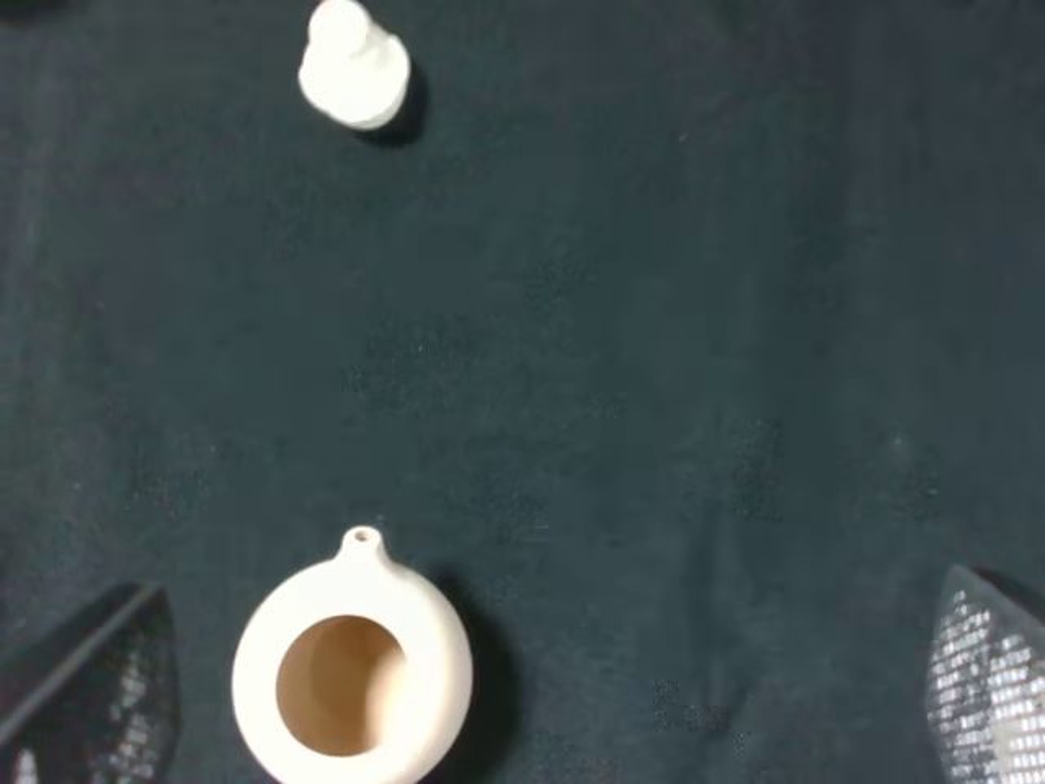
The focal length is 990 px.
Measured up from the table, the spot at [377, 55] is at 0.024 m.
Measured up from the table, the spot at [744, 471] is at 0.000 m.
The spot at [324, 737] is 0.042 m above the table.
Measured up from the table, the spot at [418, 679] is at 0.057 m.
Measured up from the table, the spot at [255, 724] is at 0.054 m.
